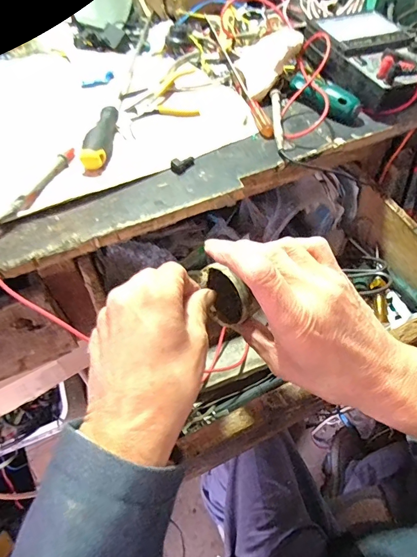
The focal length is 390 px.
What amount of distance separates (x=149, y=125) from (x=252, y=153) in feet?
0.44

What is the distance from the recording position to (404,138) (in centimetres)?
52.4

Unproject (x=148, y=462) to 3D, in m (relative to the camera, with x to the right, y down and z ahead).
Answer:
(-0.034, 0.104, 0.220)

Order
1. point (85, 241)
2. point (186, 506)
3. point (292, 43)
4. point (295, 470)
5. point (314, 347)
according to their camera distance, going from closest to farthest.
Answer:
point (314, 347)
point (85, 241)
point (292, 43)
point (295, 470)
point (186, 506)

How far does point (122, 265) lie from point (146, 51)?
0.33 metres

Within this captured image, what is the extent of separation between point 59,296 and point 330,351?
353mm

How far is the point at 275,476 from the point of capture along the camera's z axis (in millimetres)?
529

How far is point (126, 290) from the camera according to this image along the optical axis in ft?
0.85

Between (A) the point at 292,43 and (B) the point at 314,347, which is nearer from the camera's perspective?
(B) the point at 314,347

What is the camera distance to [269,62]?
1.571ft

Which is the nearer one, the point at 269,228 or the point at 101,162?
the point at 101,162

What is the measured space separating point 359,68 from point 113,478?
49.2 cm

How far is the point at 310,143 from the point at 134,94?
23.3 centimetres

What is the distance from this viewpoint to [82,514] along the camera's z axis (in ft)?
0.69

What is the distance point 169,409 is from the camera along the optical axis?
0.750 feet

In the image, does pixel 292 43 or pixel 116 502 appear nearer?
pixel 116 502

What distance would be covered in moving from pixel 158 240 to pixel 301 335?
316mm

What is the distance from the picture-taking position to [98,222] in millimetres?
376

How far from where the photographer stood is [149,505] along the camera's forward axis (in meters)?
0.22

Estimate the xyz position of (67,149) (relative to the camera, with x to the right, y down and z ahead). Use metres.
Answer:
(-0.159, -0.145, 0.439)

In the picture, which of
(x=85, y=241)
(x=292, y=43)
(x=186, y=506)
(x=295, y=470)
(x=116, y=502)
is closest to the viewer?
(x=116, y=502)

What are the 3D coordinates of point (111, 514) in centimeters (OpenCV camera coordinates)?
(-5.2, 12.7, 21.0)

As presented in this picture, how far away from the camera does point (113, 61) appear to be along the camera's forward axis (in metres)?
0.56
